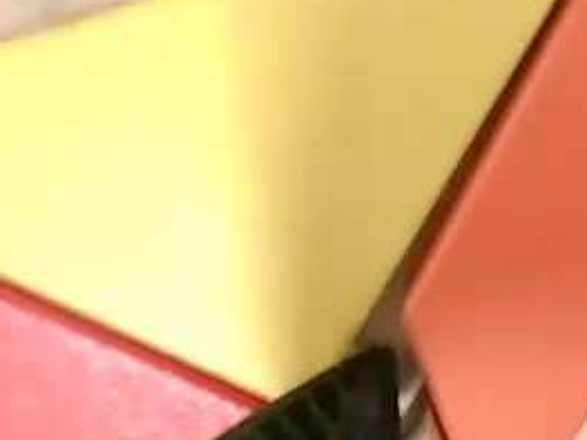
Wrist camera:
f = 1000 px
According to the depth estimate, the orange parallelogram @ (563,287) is 110 mm from the camera.
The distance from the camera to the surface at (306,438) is 108 mm.
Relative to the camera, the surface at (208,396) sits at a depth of 119 mm.
